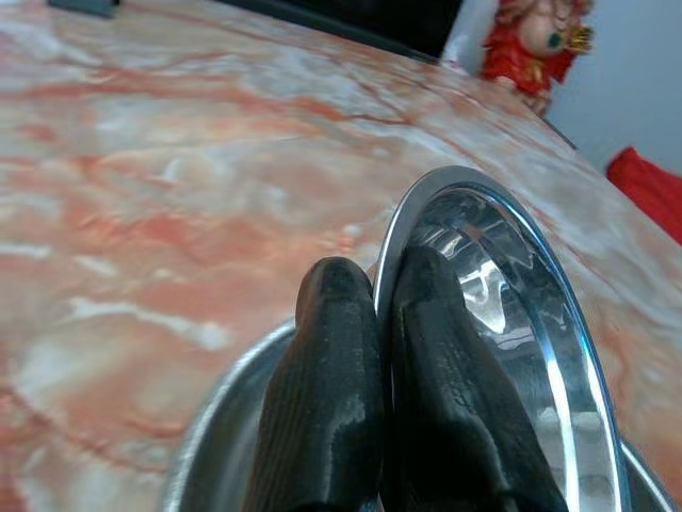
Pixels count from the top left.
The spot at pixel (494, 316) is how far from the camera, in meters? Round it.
Approximately 0.18 meters.
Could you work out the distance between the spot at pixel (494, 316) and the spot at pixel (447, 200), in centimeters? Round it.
Approximately 7 centimeters.
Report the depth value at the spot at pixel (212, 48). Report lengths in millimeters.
Approximately 523 millimeters.
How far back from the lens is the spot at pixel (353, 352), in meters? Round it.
Approximately 0.06 meters.
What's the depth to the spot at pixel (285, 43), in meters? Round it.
Approximately 0.63 meters.
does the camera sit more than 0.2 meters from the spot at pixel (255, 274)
Yep.
